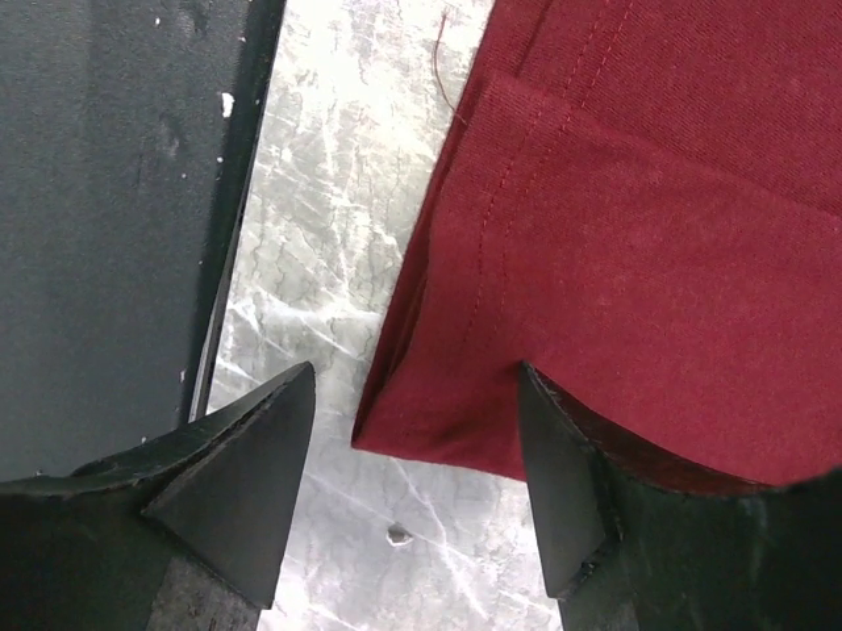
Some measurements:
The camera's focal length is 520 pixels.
Prompt: how far ahead along the gripper direction is the red cloth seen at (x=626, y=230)
Answer in centimetres.
Response: 2.9 cm

Prompt: The red cloth, relative to the gripper: left side or right side?
Response: right

